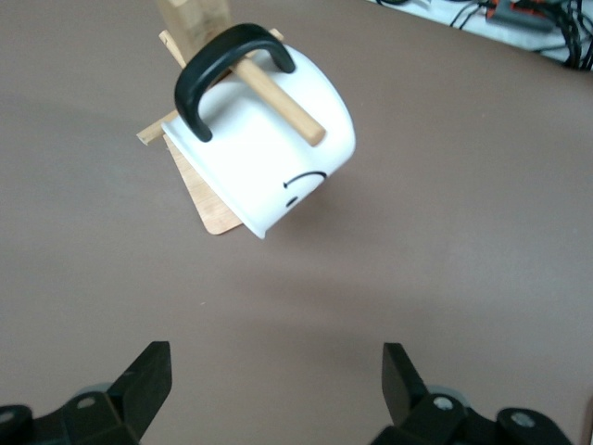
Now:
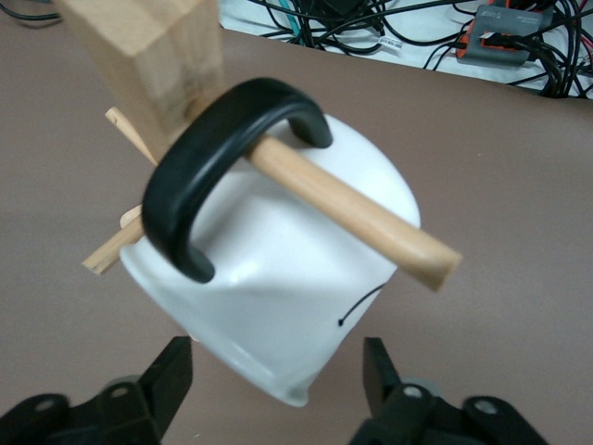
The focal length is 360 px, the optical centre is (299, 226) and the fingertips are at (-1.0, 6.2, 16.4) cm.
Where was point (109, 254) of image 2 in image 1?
[155, 131]
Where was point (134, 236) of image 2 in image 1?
[171, 118]
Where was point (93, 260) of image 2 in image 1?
[143, 134]
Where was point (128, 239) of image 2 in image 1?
[167, 119]
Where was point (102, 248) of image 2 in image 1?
[150, 126]
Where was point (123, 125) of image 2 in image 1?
[171, 45]
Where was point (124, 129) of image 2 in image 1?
[171, 48]
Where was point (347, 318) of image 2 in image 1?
[290, 185]
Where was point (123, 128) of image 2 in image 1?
[171, 47]
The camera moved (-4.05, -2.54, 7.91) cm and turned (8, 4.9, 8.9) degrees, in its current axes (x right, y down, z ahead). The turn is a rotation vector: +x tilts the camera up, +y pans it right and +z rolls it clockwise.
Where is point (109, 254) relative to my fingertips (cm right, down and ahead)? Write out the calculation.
Match in image 1: (155, 131)
Lens distortion: small
Corrected for the turn = (155, 131) rotated by (-8, -4.9, -8.9) degrees = (112, 206)
Parallax in y = 206 - 254 = -48 px
Pixels from centre = 206 - 226 = -20 px
Depth = (focal length * move down - pixels from centre * move ahead) / parallax = (360 * (-2.54) - (-20) * 7.91) / (-48) = (-914.4 - (-158.2)) / (-48) = -756.2 / (-48) = 15.8 cm
Right of the camera = (x - centre x) * depth / focal length = (109 - 299) * 15.8 / 360 = -8.3 cm
Down from the camera = (y - centre y) * depth / focal length = (254 - 226) * 15.8 / 360 = 1.2 cm
Offset = (right, down, depth) - fingertips = (-8.3, 1.2, 15.8) - (-1.0, 6.2, 16.4) = (-7.3, -5.0, -0.6) cm
Between the fingers? no
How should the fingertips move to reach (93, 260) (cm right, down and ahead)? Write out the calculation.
Match in image 1: (143, 134)
Lens distortion: small
Corrected for the turn = (143, 134) rotated by (-8, -4.9, -8.9) degrees = (100, 211)
Parallax in y = 211 - 260 = -49 px
Pixels from centre = 211 - 226 = -15 px
Depth = (focal length * move down - pixels from centre * move ahead) / parallax = (360 * (-2.54) - (-15) * 7.91) / (-49) = (-914.4 - (-118.65)) / (-49) = -795.75 / (-49) = 16.2 cm
Right of the camera = (x - centre x) * depth / focal length = (93 - 299) * 16.2 / 360 = -9.3 cm
Down from the camera = (y - centre y) * depth / focal length = (260 - 226) * 16.2 / 360 = 1.5 cm
Offset = (right, down, depth) - fingertips = (-9.3, 1.5, 16.2) - (-1.0, 6.2, 16.4) = (-8.3, -4.7, -0.2) cm
Between the fingers? no
